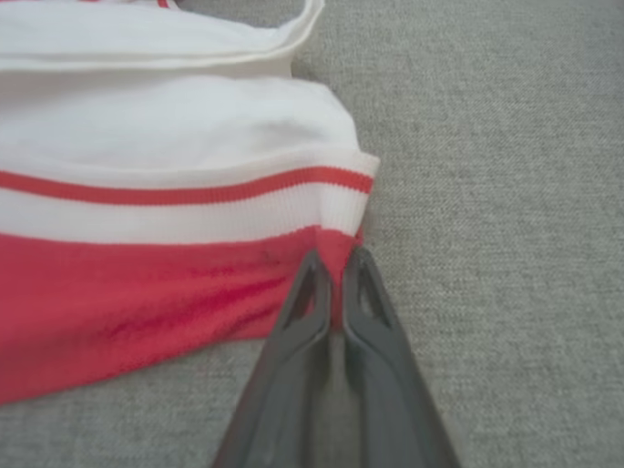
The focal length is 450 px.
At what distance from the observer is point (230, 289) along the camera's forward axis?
0.10 m

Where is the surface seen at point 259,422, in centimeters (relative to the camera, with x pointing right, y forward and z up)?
(-0.7, 6.4, -2.7)

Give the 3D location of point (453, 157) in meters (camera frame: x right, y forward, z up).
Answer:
(0.040, 0.125, 0.022)

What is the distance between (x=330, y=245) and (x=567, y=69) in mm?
116

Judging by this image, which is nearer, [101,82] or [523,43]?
[101,82]

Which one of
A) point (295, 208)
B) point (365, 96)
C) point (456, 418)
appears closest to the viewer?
point (456, 418)

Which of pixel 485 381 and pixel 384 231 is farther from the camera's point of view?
pixel 384 231

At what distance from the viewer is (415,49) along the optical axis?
0.522 feet

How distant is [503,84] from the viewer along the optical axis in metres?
0.14

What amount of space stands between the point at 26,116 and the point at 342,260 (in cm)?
8.5

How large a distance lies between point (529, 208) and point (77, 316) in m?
0.11

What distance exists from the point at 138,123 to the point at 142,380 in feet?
0.20

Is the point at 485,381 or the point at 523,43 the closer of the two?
the point at 485,381

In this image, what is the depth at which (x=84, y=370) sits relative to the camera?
98 mm

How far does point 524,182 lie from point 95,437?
118 mm

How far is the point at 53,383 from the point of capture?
97 millimetres

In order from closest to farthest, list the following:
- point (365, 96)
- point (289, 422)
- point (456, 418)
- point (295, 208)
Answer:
point (289, 422) < point (456, 418) < point (295, 208) < point (365, 96)

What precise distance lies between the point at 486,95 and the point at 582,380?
93 millimetres

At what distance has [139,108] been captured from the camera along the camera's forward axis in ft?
0.37

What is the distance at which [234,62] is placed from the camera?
12.1cm

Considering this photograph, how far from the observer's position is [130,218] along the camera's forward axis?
106 millimetres

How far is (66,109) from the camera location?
114 millimetres

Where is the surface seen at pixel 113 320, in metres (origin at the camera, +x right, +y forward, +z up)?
(-0.042, 0.100, -0.019)
